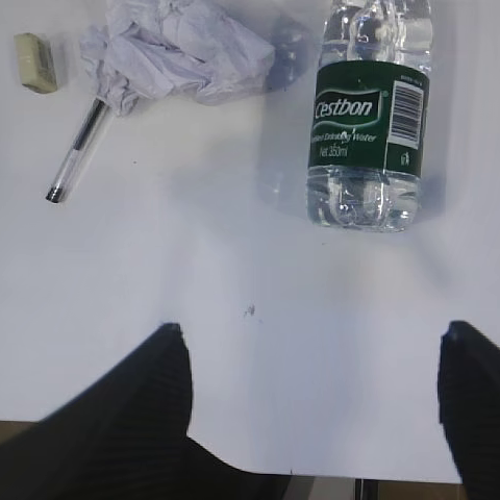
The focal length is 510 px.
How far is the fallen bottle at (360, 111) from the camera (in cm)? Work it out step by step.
Real size ≈ 5.9 cm
Edge pixels: (314, 107), (426, 118)
Size in the image = sqrt((426 - 314)^2 + (118 - 107)^2) = 113 px
Distance from the camera = focal length * real size / size in the image = 510 * 5.9 / 113 = 26.6 cm
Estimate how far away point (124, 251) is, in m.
0.332
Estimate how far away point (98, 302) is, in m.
0.333
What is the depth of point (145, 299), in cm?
32.8
